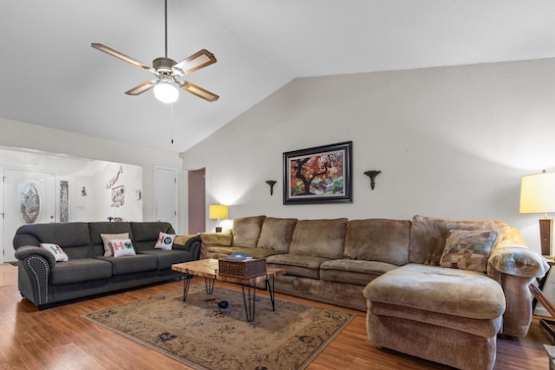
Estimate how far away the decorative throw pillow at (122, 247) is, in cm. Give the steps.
Opposite edges: (110, 248), (133, 248)
Real size: about 32.4 cm
Size in the image = 133 - 110 = 23 px
Focal length: about 280 px
Distance = focal length * real size / size in the image = 280 * 32.4 / 23 = 394.4 cm
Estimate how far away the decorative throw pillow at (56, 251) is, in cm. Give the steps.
Opposite edges: (40, 243), (68, 261)
Real size: about 38.8 cm
Size in the image = sqrt((68 - 40)^2 + (261 - 243)^2) = 33 px
Distance = focal length * real size / size in the image = 280 * 38.8 / 33 = 329.2 cm
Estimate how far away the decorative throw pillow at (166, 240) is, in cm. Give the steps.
Opposite edges: (167, 233), (162, 250)
Real size: about 27.9 cm
Size in the image = sqrt((167 - 162)^2 + (250 - 233)^2) = 18 px
Distance = focal length * real size / size in the image = 280 * 27.9 / 18 = 434.0 cm
